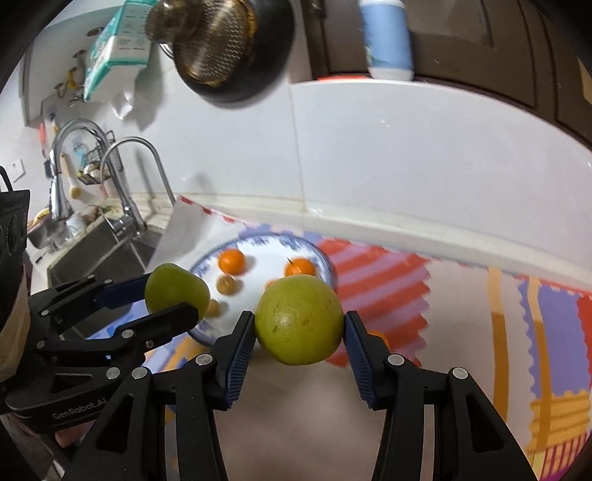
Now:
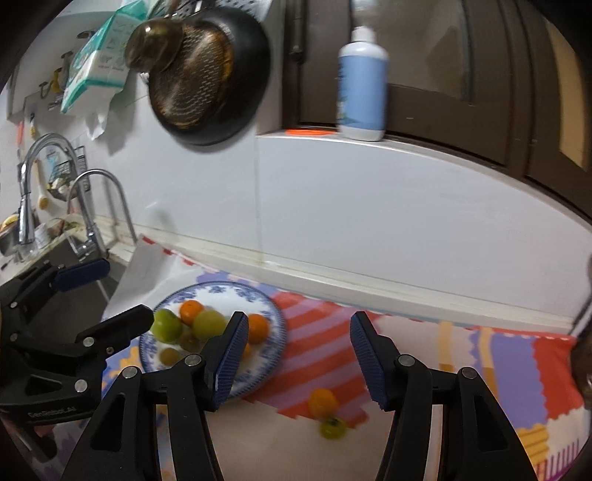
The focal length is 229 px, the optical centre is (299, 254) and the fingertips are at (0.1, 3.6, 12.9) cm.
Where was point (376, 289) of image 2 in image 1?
[423, 231]
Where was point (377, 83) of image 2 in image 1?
[399, 28]
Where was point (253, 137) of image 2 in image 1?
[287, 86]
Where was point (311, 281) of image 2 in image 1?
[356, 226]
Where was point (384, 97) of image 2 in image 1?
[407, 40]
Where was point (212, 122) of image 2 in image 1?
[244, 76]
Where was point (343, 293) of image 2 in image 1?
[389, 237]
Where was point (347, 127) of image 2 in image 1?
[378, 70]
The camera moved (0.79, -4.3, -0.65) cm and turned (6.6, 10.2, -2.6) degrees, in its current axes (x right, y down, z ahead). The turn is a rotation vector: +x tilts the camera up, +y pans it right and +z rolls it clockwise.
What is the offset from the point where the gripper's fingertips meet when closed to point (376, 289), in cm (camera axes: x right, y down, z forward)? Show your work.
Same point in image 1: (423, 231)
Lens distortion: too large to triangulate
Depth by eye ≈ 32.9 cm
Right of the camera ≈ 11.6 cm
Down from the camera ≈ 5.3 cm
From the fingertips = (right, down, depth) - fingertips = (11.6, 5.3, 32.9) - (0.1, 3.6, 12.9) = (11.5, 1.7, 20.0) cm
If I closed now, would that point be between the fingertips? no
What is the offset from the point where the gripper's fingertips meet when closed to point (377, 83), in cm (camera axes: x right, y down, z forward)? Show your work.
Same point in image 1: (399, 28)
Lens distortion: too large to triangulate
Depth by eye ≈ 19.9 cm
Right of the camera ≈ 9.1 cm
Down from the camera ≈ -20.0 cm
From the fingertips = (right, down, depth) - fingertips = (9.1, -20.0, 19.9) - (0.1, 3.6, 12.9) = (9.0, -23.6, 7.0) cm
If I closed now, would that point be between the fingertips? no
